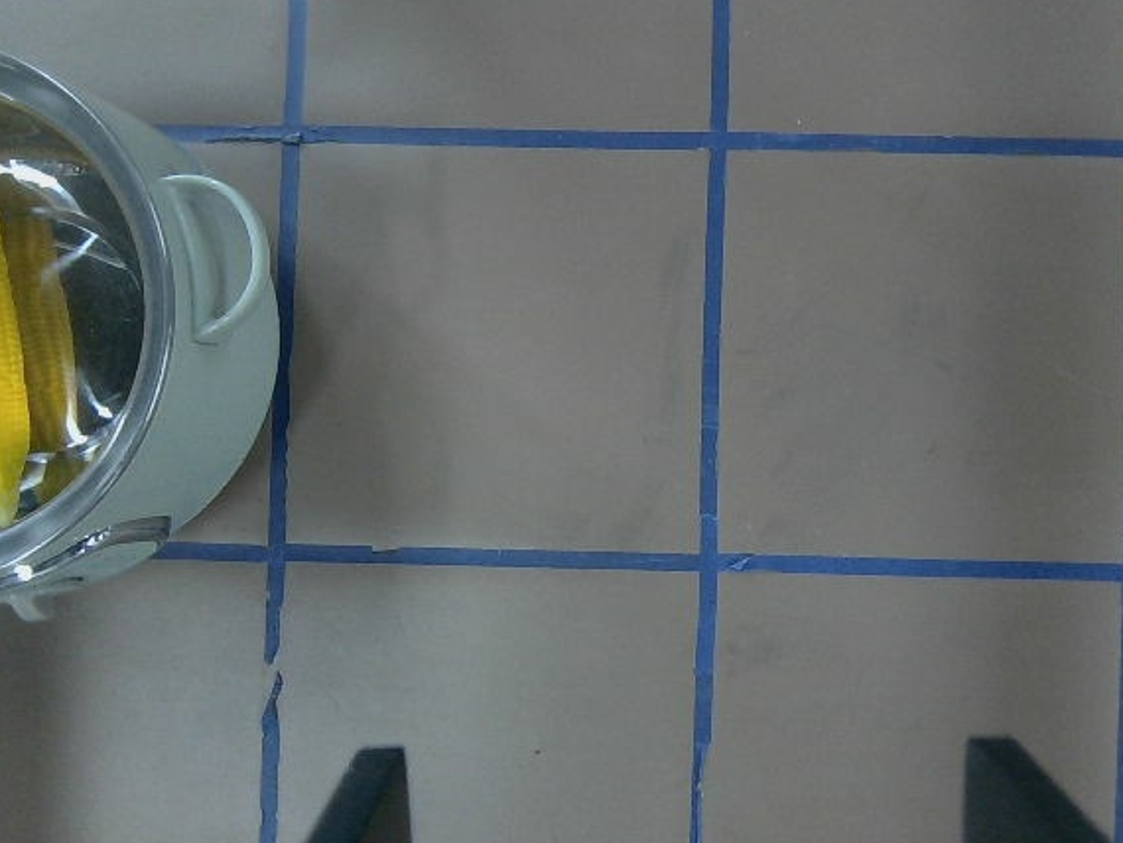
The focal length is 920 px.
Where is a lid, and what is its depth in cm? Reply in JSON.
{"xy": [71, 253], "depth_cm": 48.6}
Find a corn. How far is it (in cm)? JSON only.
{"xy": [2, 383], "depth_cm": 44.5}
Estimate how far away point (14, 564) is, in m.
0.398
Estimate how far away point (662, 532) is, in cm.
51.9
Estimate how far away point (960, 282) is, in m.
0.514
